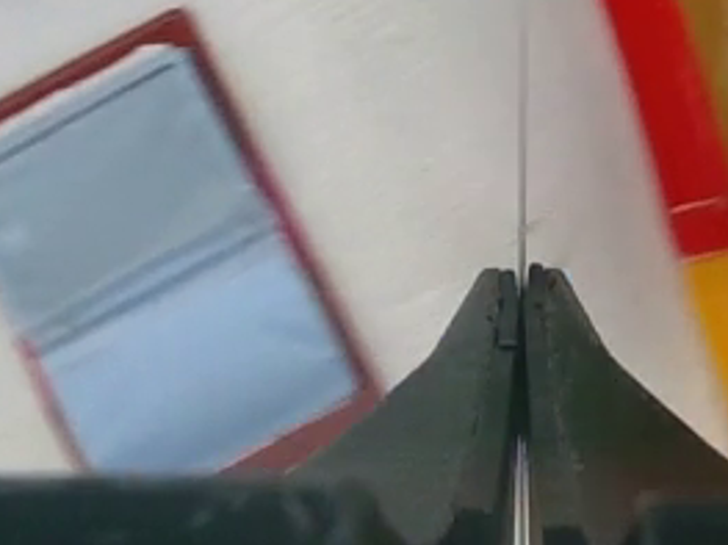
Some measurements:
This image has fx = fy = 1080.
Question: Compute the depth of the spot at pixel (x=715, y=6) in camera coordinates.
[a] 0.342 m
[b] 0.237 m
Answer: [a] 0.342 m

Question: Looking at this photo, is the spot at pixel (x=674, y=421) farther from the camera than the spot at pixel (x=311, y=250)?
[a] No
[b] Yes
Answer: [a] No

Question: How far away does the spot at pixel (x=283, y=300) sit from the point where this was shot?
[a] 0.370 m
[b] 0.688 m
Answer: [a] 0.370 m

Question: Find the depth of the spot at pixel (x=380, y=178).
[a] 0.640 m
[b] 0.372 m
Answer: [b] 0.372 m

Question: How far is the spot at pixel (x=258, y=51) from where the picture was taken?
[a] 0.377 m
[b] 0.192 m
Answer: [a] 0.377 m

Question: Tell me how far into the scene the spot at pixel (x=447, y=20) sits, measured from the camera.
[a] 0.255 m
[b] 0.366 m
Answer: [b] 0.366 m

